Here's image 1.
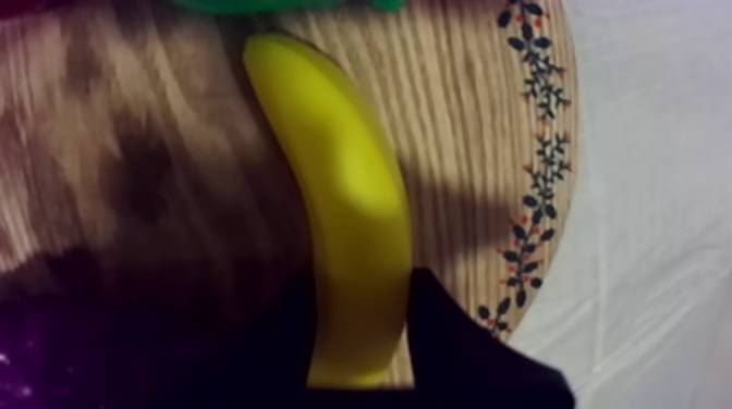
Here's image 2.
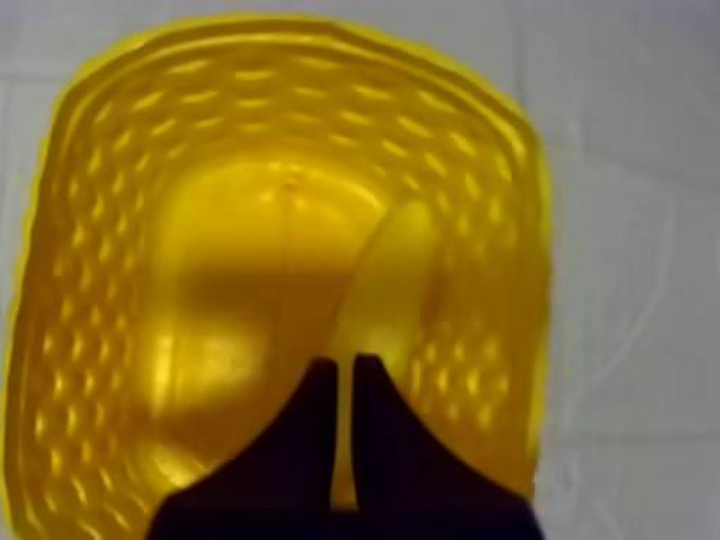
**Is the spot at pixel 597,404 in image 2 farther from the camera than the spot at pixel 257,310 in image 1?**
yep

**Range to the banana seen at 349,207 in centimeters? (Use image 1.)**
12.3 cm

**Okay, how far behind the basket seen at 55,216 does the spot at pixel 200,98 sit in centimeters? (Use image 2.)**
4.2 cm

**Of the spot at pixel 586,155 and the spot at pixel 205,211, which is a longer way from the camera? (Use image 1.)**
the spot at pixel 586,155

